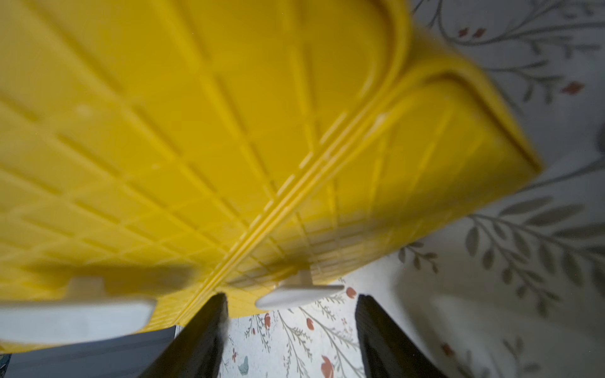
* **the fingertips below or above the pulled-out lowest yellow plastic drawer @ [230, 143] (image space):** Below
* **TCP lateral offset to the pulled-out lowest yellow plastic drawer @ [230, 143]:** Left 1.2 cm
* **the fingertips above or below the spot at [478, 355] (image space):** Above
